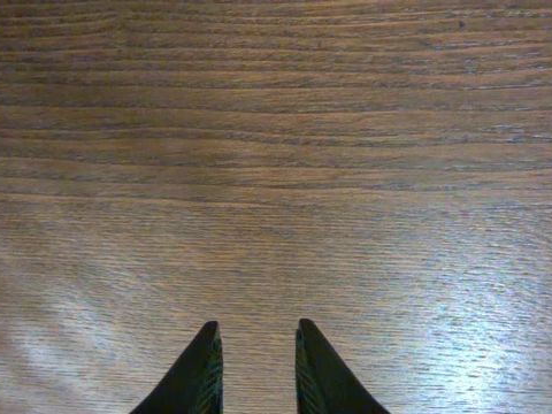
(1) Roughly how far is the spot at pixel x=337, y=155 from the spot at pixel x=465, y=62 in the actual scene? (Unit: m) Just the number.
Solution: 0.046
(2) Work out how far the spot at pixel x=260, y=114 is from the spot at pixel x=470, y=97. (Unit: m) Just the number.
Solution: 0.065
(3) Work out how far the spot at pixel x=244, y=224 is from the camera's viewpoint. (Unit: m) Just the number.
Solution: 0.132
(4) How far from the camera would you say the spot at pixel x=350, y=309 is? (Unit: m) Just the number.
Solution: 0.139
